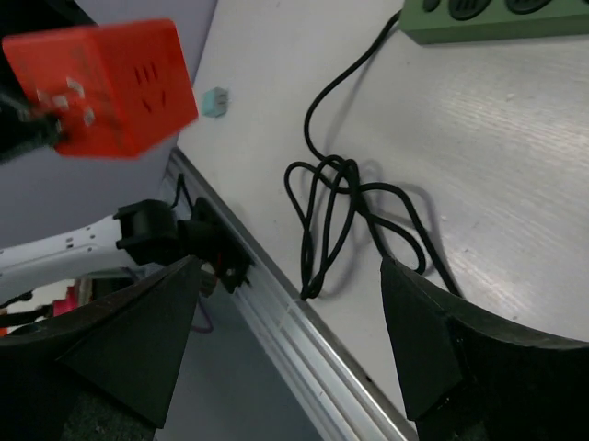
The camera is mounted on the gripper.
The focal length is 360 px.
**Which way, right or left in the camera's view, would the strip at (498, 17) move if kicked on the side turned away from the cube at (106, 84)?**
left

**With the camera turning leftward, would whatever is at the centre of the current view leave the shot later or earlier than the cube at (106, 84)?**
earlier

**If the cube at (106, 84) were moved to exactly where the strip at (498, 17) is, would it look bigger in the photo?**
no

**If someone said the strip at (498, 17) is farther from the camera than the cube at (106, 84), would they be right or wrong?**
right

